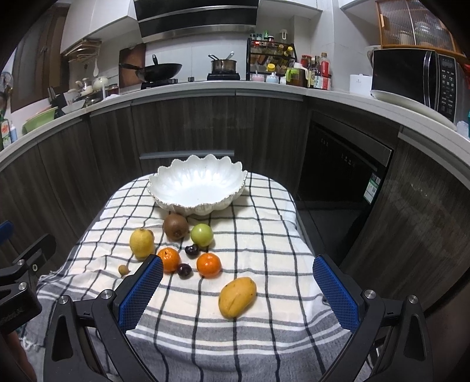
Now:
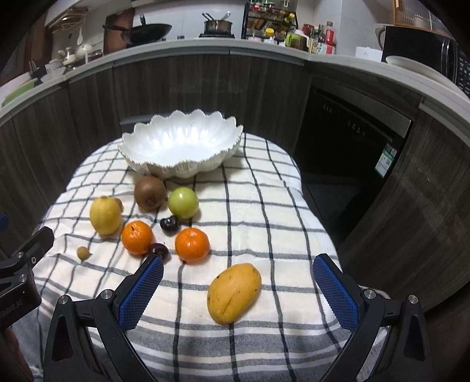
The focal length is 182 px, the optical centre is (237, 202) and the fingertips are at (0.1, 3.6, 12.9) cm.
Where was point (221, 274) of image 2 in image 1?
[228, 284]
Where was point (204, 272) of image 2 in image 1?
[216, 283]
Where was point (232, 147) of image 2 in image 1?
[238, 190]
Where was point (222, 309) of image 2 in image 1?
[228, 306]
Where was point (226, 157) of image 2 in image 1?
[234, 198]
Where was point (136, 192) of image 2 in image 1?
[165, 226]
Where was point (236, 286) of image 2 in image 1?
[238, 291]
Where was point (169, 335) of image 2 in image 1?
[190, 326]
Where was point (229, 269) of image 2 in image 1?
[234, 280]
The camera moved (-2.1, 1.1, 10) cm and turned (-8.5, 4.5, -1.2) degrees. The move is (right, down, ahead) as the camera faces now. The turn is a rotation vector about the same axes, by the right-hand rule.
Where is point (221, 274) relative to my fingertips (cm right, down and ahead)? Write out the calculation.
In image 1: (228, 284)
Lens distortion: too large to triangulate
Estimated depth ≈ 19.1 cm
Right of the camera ≈ -1.8 cm
Down from the camera ≈ 8.1 cm
Offset = (right, down, depth) - fingertips = (-1.8, 8.1, 19.1) - (0.1, 3.6, 12.9) = (-1.9, 4.5, 6.2) cm
Between the fingers? no
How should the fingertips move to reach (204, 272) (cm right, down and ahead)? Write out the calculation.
In image 1: (216, 283)
Lens distortion: too large to triangulate
Estimated depth ≈ 21.9 cm
Right of the camera ≈ -4.4 cm
Down from the camera ≈ 9.0 cm
Offset = (right, down, depth) - fingertips = (-4.4, 9.0, 21.9) - (0.1, 3.6, 12.9) = (-4.5, 5.4, 9.0) cm
Between the fingers? no
